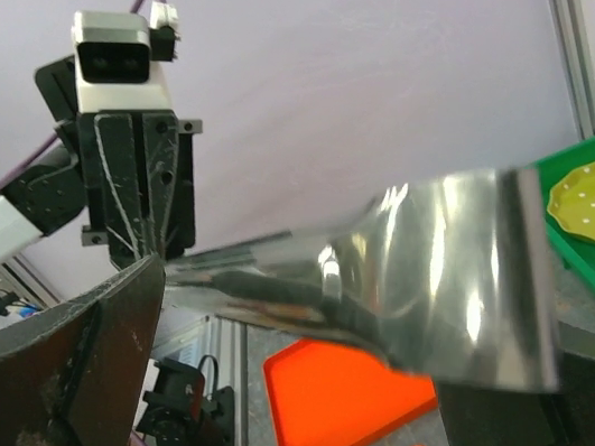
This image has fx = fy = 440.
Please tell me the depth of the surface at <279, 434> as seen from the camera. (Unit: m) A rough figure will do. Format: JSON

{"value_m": 0.57}

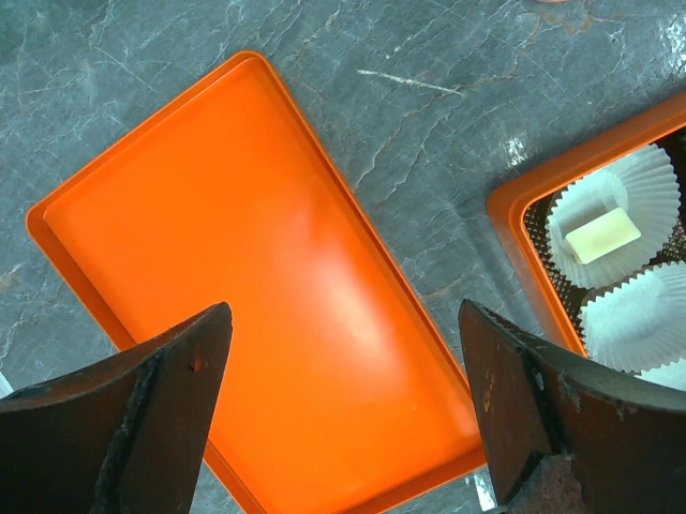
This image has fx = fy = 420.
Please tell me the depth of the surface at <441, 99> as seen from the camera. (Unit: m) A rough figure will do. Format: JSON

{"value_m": 0.26}

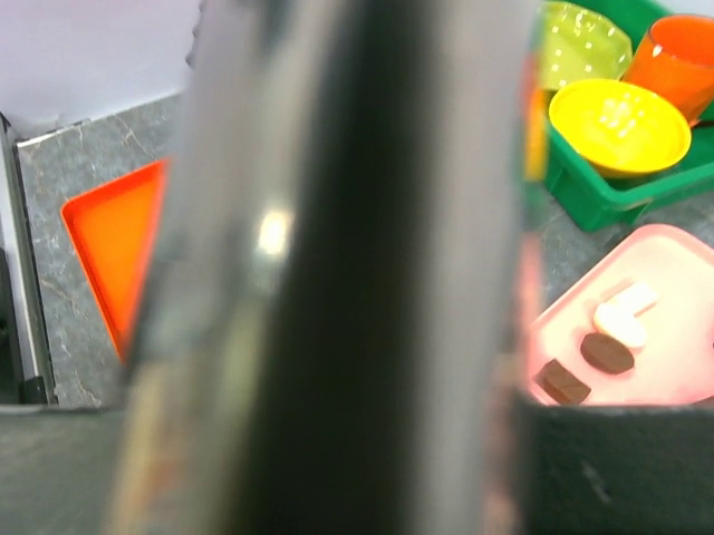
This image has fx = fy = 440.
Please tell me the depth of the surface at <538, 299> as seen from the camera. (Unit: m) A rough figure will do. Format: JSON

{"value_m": 0.37}

